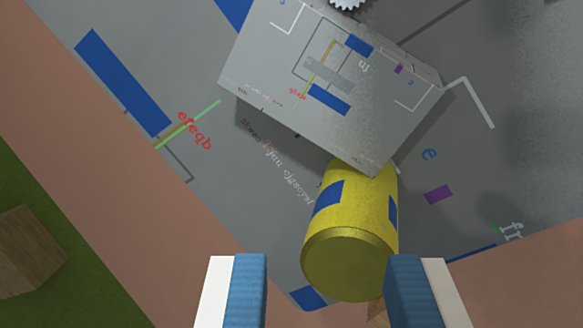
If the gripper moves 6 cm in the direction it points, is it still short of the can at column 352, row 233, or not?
Yes

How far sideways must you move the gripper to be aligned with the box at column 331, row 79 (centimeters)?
1.7 cm right

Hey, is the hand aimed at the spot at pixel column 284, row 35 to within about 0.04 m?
Yes

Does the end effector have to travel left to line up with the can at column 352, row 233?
No

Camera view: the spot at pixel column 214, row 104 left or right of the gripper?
Left

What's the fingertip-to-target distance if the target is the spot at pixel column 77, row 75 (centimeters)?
36.5 cm

